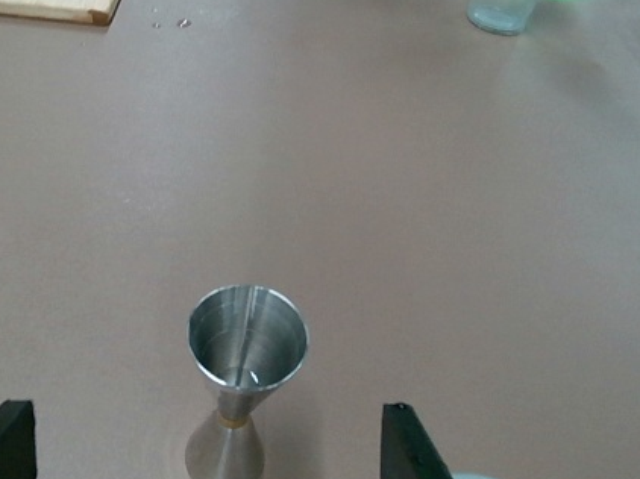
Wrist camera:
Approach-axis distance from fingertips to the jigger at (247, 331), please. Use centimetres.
About 8.7 centimeters.
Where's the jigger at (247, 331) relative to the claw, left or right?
I'm going with right.
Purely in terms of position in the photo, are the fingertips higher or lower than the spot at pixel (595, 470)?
The fingertips are higher in the photo.
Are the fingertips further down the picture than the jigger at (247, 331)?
Yes.
